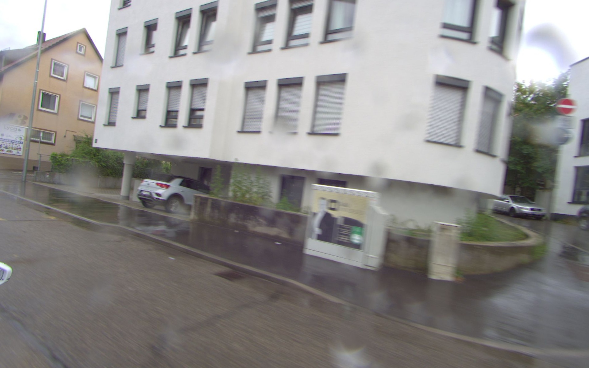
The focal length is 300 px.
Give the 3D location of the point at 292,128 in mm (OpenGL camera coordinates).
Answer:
(-106, 2042, -10026)

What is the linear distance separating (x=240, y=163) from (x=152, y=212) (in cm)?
358

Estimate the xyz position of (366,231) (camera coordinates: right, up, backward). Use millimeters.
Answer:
(1460, -795, -6298)

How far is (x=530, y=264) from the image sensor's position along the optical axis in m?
6.73

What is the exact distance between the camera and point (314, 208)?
6.94 metres

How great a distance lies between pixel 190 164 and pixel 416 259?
14762 millimetres

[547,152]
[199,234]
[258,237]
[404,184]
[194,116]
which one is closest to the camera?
[258,237]

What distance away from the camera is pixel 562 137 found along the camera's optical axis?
775cm

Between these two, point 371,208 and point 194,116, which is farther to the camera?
point 194,116

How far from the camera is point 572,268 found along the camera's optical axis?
266 inches

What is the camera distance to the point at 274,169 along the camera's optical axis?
10957 millimetres

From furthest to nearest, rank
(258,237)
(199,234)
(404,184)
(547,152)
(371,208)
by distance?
(547,152) → (199,234) → (404,184) → (258,237) → (371,208)

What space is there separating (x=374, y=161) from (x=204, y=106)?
683cm

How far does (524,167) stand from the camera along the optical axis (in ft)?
69.9

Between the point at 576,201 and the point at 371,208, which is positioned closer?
the point at 371,208

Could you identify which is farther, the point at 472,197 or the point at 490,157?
the point at 472,197

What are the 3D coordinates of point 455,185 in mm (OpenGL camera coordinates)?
(4419, 182, -8402)

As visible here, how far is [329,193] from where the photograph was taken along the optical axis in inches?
266

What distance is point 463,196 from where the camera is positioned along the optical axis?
9.35 m

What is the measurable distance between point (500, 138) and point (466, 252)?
4.78 metres

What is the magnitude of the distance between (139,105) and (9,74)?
1798cm

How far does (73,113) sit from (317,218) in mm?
29363

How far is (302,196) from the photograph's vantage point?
10.5 m
